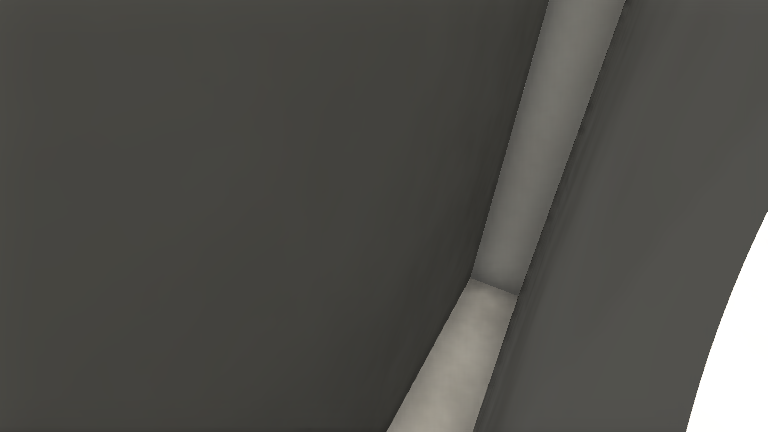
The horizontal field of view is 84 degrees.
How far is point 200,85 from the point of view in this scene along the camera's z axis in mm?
90

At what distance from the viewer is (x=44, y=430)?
3.25 inches

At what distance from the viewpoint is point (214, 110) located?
0.313ft

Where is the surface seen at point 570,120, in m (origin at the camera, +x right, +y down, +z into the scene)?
(0.238, -0.122, 0.541)

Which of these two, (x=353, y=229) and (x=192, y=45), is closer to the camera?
(x=192, y=45)

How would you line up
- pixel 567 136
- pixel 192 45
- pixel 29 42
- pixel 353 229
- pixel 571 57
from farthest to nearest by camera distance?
pixel 567 136 → pixel 571 57 → pixel 353 229 → pixel 192 45 → pixel 29 42

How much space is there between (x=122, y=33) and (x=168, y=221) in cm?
3.9

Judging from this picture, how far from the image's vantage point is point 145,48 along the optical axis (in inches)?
3.01

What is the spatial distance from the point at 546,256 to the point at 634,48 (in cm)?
9.4

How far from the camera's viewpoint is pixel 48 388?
81 mm

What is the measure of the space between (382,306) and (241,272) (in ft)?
0.526

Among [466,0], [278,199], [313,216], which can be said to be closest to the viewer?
[278,199]

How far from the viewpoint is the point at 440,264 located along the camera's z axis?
0.414m

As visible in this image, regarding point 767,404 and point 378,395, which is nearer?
point 378,395

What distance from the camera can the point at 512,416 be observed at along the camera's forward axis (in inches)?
3.13

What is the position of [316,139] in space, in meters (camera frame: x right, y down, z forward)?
(-0.022, -0.025, 0.138)

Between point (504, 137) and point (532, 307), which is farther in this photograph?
point (504, 137)

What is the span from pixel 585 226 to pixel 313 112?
0.089m

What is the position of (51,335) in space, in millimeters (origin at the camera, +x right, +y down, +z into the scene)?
(-61, 22, 78)

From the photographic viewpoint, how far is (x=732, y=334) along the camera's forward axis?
0.659 metres

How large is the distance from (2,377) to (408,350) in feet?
1.183

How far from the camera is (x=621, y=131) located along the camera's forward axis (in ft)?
0.220

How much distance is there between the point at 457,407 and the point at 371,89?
424 mm
